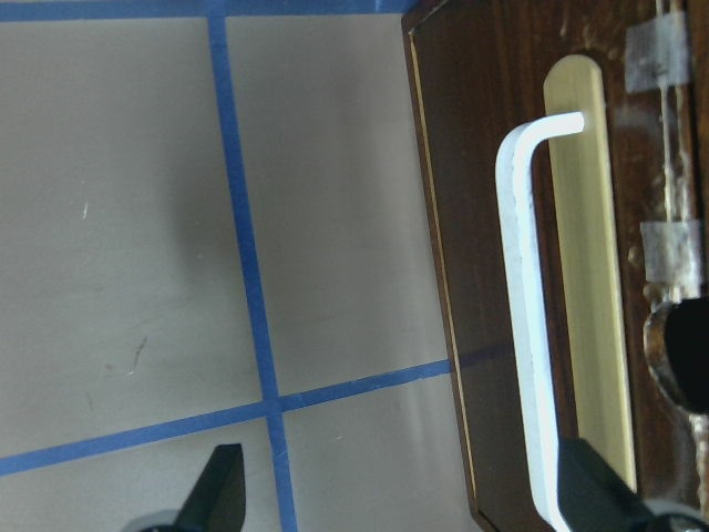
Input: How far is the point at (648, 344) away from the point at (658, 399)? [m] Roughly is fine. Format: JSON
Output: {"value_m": 0.02}
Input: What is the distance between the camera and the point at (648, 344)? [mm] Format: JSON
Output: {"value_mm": 179}
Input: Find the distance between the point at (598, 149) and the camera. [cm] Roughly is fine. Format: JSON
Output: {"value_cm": 18}
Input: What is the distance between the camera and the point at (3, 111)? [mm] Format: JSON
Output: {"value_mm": 269}
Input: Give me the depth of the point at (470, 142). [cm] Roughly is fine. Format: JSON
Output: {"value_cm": 27}
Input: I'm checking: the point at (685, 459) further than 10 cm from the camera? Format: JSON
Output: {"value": true}
